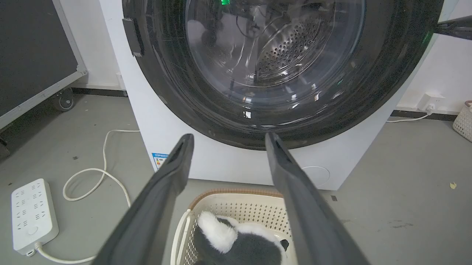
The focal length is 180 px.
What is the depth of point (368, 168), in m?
0.692
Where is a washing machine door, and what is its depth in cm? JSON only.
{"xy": [207, 110], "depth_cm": 38.2}
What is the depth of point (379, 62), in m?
0.288
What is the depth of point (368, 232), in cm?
50.5
